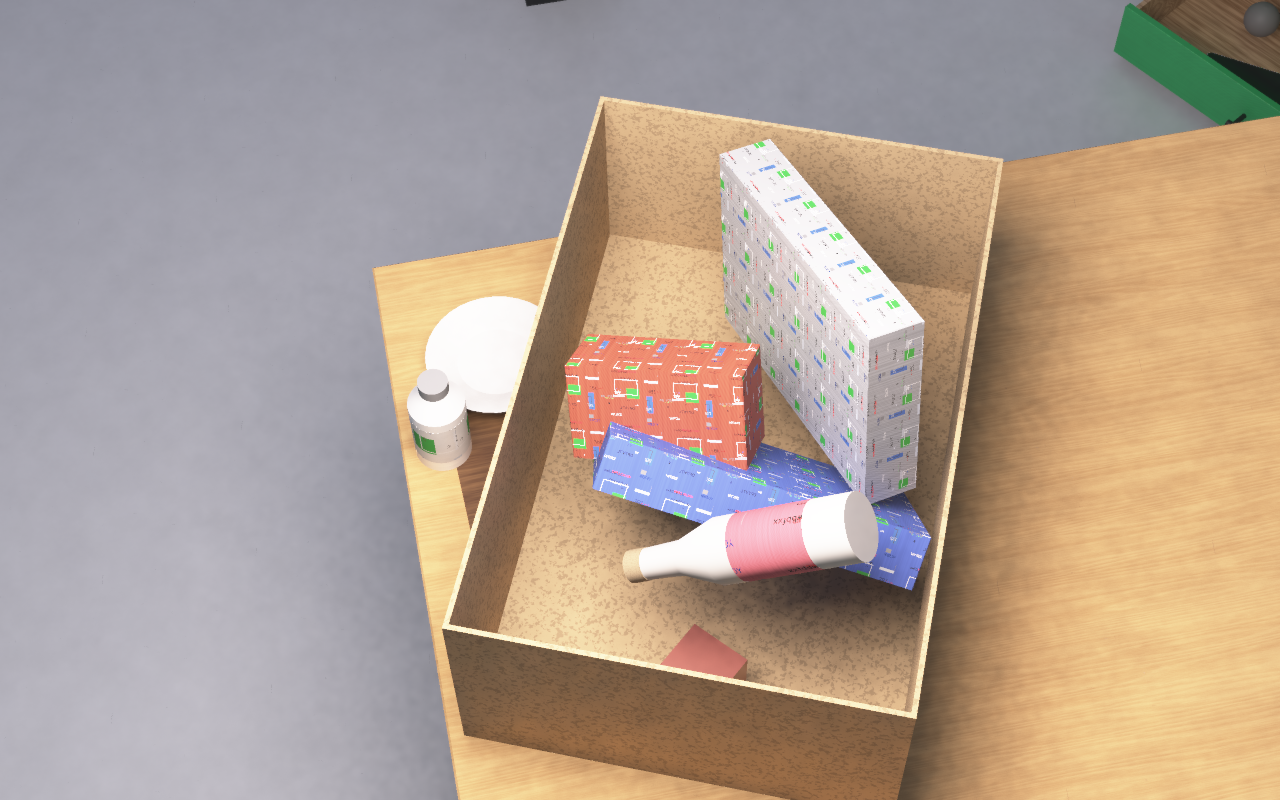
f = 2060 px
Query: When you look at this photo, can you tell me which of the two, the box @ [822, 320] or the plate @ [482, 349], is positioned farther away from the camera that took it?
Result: The plate
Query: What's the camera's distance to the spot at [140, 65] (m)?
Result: ~3.37 m
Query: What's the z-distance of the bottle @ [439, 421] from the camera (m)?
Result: ~1.99 m
